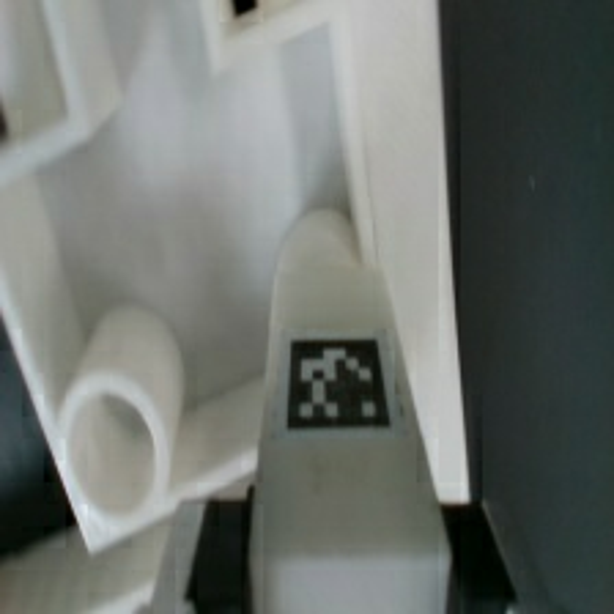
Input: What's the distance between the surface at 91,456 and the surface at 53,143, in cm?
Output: 5.7
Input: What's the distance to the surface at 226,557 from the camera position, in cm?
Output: 7.2
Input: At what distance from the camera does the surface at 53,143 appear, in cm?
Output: 11.1
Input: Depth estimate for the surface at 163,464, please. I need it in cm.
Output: 13.5
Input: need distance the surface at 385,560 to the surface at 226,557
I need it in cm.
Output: 2.6
